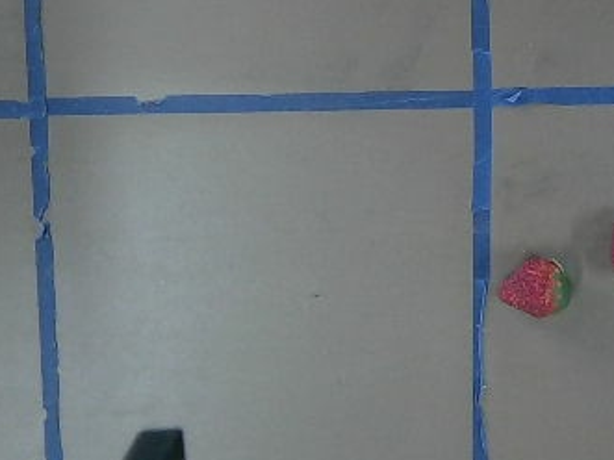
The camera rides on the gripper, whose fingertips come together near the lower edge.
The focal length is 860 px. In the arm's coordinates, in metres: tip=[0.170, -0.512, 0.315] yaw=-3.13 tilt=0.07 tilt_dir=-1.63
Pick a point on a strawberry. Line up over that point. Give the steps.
Strawberry: pixel (537, 288)
Going straight down, the gripper lands at: (403, 222)
Error right in the image ≈ 0.069 m
Error up in the image ≈ -0.034 m
Image right, in the arm's axes = (cos(yaw), sin(yaw)) = (cos(-3.13), sin(-3.13)) = (-1.000, -0.012)
Image up, in the arm's axes = (-sin(yaw), cos(yaw)) = (0.012, -1.000)
Move = error right * image right + error up * image up = 0.069 * (-1.000, -0.012) + (-0.034) * (0.012, -1.000) = (-0.069, 0.033) m
New position = tip + move = (0.170, -0.512) + (-0.069, 0.033) = (0.101, -0.479) m
Distance to move = sqrt((-0.069)^2 + 0.033^2) = 0.076 m
Lined up before moving (within 0.02 m)? 0.076 >= 0.02, so no
